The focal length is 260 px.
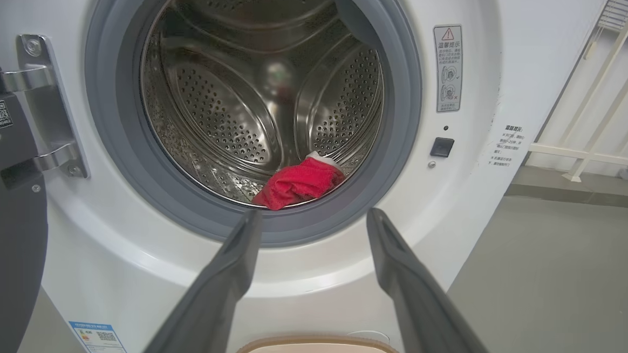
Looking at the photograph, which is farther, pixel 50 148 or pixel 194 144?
pixel 194 144

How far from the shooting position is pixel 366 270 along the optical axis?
14.61 inches

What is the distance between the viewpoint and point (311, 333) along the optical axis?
0.428m

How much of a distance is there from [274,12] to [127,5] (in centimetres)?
38.2

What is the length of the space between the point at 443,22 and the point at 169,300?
48.4 centimetres

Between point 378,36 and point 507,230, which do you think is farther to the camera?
point 507,230

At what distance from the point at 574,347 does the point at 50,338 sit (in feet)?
3.986

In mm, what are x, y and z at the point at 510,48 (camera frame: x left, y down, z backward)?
(-184, -120, -245)

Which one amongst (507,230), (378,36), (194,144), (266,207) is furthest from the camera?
(507,230)

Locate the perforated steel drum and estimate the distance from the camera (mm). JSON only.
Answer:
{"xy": [227, 94], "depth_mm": 627}

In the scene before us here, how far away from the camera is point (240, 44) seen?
1.897ft

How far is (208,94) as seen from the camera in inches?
24.65

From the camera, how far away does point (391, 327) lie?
44.4 centimetres

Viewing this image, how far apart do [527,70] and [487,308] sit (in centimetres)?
69.6

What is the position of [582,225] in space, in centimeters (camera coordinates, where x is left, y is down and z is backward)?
(-126.9, 22.8, -116.5)

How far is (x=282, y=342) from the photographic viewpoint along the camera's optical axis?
15.98 inches

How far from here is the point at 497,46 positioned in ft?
0.809

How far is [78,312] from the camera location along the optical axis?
37.6 centimetres
